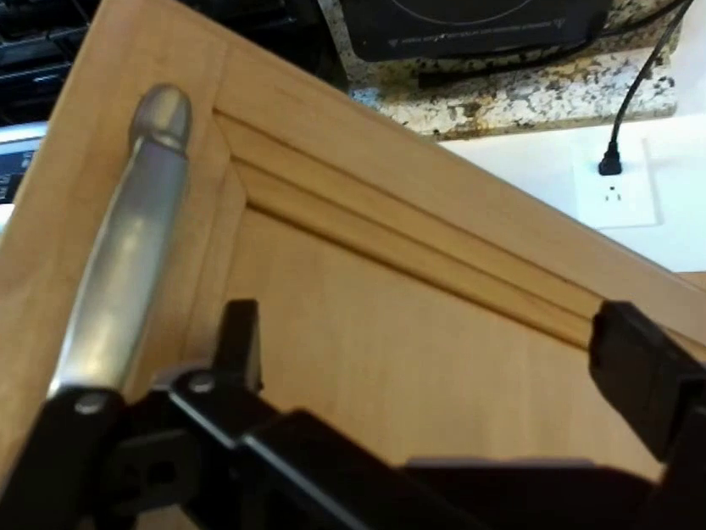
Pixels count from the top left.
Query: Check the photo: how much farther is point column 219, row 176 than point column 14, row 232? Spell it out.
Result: Four centimetres
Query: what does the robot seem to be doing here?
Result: it seems to be opening or closing a wooden cabinet door by its handle.
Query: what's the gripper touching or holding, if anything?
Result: looks like the metal door handle
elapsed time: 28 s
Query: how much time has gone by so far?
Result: 28 seconds have gone by.
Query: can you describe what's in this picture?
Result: a black gripper is up close to a wooden cabinet door with a silver handle, with a speckled countertop, a black cooktop and a plugged-in cord on a white wall outlet behind it.
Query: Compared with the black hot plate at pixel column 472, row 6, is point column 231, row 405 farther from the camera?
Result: No
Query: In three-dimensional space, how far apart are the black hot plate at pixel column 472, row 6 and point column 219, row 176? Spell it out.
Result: Sixty-three centimetres
